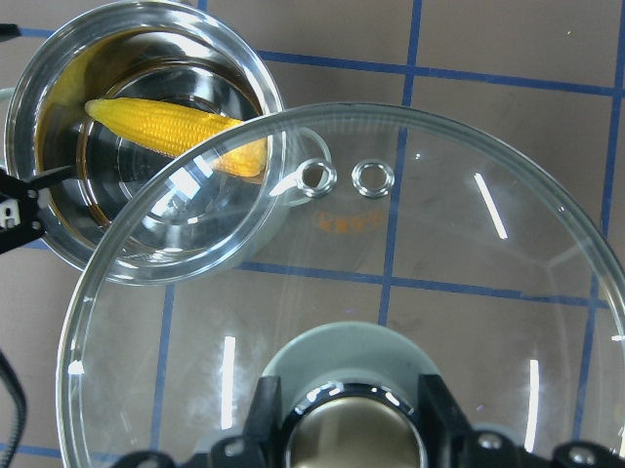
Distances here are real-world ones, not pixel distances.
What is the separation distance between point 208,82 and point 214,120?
5.8 cm

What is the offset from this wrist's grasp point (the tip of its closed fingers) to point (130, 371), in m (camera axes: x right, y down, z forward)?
(-0.098, 0.005, 0.049)

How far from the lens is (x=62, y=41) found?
0.376m

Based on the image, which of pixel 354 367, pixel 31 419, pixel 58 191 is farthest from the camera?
pixel 31 419

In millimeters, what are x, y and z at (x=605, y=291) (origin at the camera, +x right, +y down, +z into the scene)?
(118, 25, 185)

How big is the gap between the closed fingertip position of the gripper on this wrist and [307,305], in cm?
24.7

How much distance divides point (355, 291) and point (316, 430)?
36.5cm

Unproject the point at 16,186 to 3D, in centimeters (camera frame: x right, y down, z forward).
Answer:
(-18.0, -2.7, 26.8)

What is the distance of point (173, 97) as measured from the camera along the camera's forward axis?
46.1 cm

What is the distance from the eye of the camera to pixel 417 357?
0.493ft

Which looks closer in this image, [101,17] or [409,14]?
[101,17]

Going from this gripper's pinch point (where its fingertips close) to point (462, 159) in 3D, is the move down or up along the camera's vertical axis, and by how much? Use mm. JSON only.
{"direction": "up", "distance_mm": 91}

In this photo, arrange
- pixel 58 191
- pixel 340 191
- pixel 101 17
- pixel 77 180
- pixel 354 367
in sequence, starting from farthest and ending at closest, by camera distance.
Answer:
pixel 77 180, pixel 58 191, pixel 101 17, pixel 340 191, pixel 354 367

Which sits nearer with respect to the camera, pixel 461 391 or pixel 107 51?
pixel 107 51

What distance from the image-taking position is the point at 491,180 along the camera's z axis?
0.196 metres

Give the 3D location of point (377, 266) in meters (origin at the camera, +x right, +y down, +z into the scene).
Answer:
(0.064, 0.039, 0.493)

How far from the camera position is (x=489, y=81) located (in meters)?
0.504

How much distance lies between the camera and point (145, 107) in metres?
0.422

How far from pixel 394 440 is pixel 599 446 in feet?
0.163

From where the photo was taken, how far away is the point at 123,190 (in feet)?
1.556

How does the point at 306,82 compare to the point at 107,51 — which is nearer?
the point at 107,51

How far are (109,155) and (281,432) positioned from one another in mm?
412

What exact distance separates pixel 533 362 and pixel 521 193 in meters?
0.327

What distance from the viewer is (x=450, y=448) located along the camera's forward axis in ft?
0.382

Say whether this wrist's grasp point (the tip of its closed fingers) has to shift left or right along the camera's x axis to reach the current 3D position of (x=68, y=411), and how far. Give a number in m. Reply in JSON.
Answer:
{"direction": "left", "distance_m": 0.114}

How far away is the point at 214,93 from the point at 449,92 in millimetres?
257

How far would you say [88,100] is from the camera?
433mm
